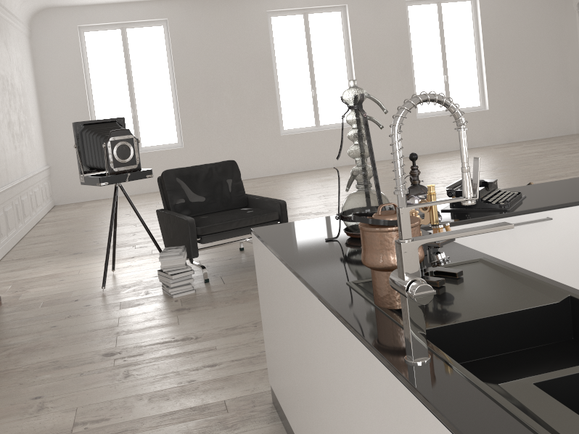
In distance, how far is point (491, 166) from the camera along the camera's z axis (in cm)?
1105

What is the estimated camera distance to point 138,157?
5837 millimetres

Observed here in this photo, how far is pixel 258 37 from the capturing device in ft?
42.9

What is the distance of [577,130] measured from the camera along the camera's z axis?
15.1 meters

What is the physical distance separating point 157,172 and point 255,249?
404 inches

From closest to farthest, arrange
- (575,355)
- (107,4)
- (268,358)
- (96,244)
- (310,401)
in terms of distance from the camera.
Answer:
(575,355)
(310,401)
(268,358)
(96,244)
(107,4)

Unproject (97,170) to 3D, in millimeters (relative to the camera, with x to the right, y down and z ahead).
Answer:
(-1819, -445, 6077)

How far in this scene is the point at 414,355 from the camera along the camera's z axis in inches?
55.8

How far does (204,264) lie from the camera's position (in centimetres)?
637

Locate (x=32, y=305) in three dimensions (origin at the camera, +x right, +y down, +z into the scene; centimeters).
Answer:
(-221, 75, 563)

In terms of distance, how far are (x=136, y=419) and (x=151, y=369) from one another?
2.06 feet

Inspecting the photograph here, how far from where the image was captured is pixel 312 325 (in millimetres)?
2138

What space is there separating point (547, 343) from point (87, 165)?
502 centimetres

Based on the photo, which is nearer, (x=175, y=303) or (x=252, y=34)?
(x=175, y=303)

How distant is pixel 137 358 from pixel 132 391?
1.59ft

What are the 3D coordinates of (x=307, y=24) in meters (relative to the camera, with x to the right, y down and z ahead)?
(0.38, -4.12, 13.40)

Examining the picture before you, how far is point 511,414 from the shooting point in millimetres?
1165

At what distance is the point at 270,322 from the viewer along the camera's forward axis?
2996 millimetres

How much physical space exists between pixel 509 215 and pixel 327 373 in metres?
1.27

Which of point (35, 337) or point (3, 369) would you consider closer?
point (3, 369)

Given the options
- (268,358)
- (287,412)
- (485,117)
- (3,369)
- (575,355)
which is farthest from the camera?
(485,117)

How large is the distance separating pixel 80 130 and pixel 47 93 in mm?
7127

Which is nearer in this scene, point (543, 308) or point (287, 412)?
point (543, 308)
